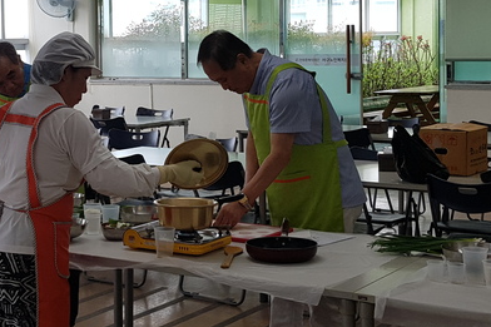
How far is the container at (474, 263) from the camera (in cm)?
309.0
